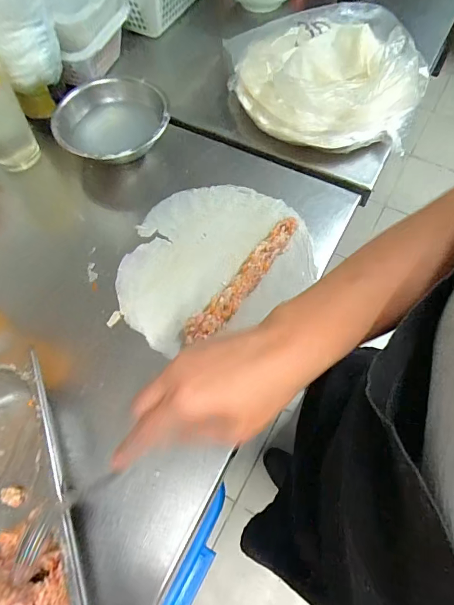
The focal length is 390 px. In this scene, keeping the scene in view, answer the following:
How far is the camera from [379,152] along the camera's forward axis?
54.6 centimetres

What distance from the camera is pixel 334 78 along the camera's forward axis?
55.5cm

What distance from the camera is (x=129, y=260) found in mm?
479

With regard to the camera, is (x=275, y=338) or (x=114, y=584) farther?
(x=114, y=584)

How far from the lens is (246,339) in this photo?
26.5cm

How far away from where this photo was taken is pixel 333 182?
53.3 centimetres

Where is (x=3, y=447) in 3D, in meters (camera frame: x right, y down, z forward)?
(-0.224, 0.146, 0.391)

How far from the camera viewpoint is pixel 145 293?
0.46 metres

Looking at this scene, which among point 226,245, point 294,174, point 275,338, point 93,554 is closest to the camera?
point 275,338

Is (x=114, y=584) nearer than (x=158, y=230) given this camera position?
Yes

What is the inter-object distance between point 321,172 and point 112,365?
0.37m

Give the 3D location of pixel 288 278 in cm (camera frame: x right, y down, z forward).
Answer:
(7.3, -2.8, 46.6)

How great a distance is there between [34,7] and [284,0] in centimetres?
44.1

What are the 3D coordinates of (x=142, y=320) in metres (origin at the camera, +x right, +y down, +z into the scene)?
(-0.096, 0.020, 0.445)

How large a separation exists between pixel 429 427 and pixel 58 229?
0.66 metres

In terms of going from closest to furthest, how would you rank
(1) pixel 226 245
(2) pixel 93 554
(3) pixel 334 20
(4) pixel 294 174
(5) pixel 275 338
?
(5) pixel 275 338 → (2) pixel 93 554 → (1) pixel 226 245 → (4) pixel 294 174 → (3) pixel 334 20

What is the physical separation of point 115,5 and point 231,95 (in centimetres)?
24.4

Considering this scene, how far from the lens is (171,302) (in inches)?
17.81

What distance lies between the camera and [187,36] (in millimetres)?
694

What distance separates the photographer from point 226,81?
1.964 ft

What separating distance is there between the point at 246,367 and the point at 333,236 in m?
0.28

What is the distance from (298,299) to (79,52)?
0.51m

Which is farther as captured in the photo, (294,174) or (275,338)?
(294,174)
